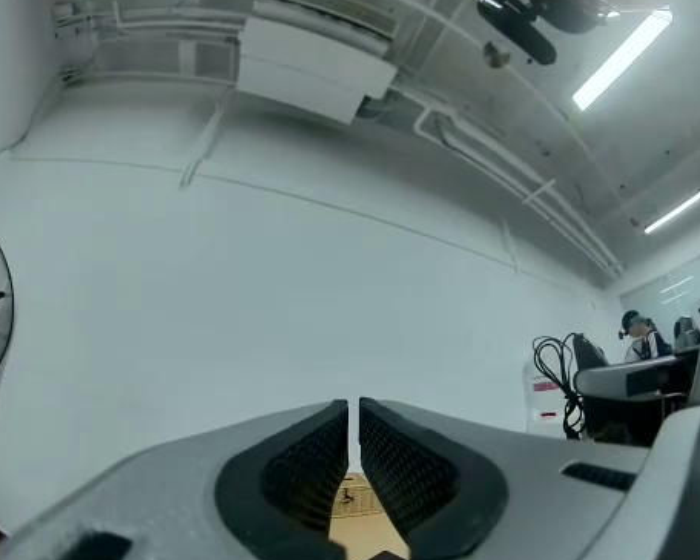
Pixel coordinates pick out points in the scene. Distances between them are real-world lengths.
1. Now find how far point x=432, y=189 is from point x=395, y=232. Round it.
Around 78 cm
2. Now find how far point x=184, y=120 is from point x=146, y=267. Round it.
Around 114 cm
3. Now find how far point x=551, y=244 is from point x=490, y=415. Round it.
Around 280 cm
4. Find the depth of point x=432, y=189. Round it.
Around 189 cm
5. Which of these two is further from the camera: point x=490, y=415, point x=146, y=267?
Point x=490, y=415
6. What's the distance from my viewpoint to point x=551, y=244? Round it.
Around 266 cm
